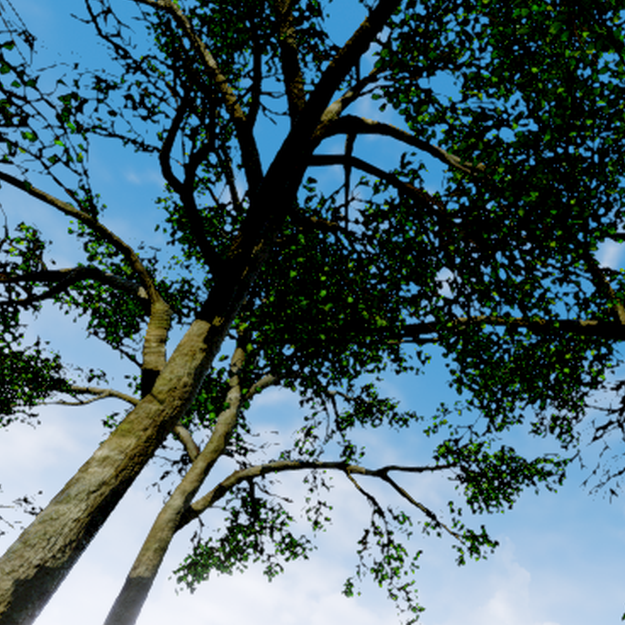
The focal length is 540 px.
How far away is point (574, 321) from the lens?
12350 mm

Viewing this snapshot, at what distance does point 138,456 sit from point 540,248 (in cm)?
1577

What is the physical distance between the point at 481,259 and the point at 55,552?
809 cm

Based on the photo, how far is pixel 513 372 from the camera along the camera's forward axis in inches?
474

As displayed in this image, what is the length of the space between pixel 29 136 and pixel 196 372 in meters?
4.08

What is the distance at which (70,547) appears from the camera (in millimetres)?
6320

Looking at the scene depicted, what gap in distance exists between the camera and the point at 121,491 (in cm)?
701

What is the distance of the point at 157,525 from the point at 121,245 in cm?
1436

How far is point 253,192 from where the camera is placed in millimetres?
11897

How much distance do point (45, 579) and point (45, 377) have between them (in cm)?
2065

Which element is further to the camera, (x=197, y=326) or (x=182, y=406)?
(x=197, y=326)

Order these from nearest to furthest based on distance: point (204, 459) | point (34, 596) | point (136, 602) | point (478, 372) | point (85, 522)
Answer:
point (34, 596) → point (85, 522) → point (478, 372) → point (136, 602) → point (204, 459)

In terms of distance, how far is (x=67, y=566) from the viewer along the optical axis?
6224 millimetres

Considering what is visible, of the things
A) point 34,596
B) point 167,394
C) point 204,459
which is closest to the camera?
point 34,596

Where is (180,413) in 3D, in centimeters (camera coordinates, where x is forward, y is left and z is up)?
(813, 184, -154)

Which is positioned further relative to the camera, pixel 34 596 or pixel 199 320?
pixel 199 320

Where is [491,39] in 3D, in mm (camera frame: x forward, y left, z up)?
(9854, -3179, 4592)

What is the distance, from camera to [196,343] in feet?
29.1

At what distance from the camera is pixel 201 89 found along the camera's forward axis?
868 cm

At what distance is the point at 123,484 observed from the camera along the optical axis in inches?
278

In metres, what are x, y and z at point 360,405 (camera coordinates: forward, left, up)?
(37.82, -3.56, -6.79)

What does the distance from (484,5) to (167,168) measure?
722 cm

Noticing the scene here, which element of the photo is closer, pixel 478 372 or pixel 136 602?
pixel 478 372
